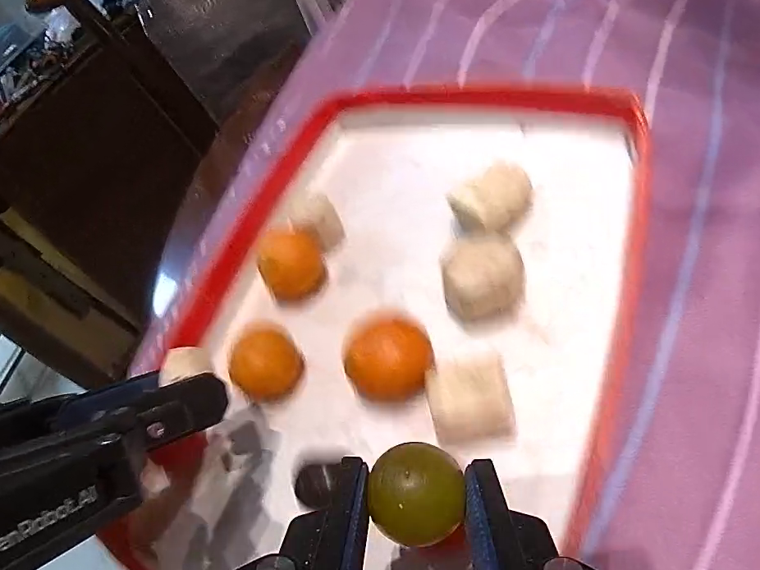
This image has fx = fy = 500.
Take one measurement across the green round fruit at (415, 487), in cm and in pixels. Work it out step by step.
Real size ≈ 2.5 cm
Endpoints: (415, 442), (415, 546)
Size in the image = 546 − 442 = 104 px
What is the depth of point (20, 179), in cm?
79.7
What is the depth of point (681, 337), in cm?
18.4
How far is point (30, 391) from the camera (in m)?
1.557
